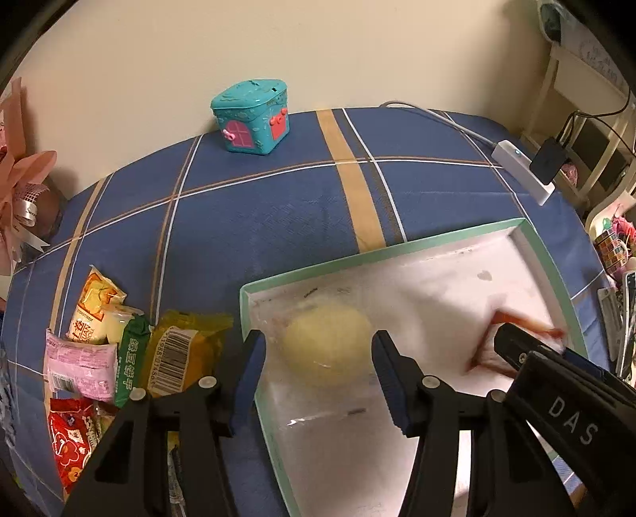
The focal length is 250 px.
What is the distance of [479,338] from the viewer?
167 mm

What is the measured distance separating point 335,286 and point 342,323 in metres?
0.047

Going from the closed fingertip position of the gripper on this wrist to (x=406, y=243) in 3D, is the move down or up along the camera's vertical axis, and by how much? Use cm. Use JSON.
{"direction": "up", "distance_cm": 5.7}

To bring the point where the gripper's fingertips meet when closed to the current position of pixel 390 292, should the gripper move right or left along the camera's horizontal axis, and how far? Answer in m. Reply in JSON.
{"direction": "right", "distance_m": 0.059}

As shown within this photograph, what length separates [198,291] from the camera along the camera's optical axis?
0.198m

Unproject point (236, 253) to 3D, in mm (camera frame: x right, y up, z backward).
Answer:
(-74, 17, -213)

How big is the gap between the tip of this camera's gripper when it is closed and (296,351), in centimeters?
1.7

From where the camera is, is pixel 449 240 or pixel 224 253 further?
pixel 224 253

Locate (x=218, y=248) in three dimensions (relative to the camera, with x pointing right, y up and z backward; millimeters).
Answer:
(-93, 23, -217)

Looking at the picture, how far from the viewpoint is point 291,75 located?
278mm

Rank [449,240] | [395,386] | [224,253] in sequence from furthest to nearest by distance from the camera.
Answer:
1. [224,253]
2. [449,240]
3. [395,386]

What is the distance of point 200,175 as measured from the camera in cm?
27.1

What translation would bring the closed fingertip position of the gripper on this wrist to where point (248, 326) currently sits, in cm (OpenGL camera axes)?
(-4.6, -0.1, -2.6)

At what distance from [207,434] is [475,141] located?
46.7 centimetres

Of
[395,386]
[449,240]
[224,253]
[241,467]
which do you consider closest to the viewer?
[395,386]

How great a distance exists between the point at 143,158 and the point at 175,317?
0.347 m

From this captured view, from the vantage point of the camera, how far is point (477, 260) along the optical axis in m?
0.200

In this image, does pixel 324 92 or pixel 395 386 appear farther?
pixel 324 92

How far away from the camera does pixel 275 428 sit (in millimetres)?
141

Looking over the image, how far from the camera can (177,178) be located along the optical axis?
0.899 feet

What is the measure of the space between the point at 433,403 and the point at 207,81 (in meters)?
0.429

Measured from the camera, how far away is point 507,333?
10.3cm

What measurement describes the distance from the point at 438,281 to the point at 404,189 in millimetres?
110

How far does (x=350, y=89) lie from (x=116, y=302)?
434 mm

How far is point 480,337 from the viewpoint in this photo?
16.8cm

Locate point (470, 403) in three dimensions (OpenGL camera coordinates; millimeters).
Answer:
(55, -47, -65)

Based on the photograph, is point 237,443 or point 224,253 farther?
point 224,253
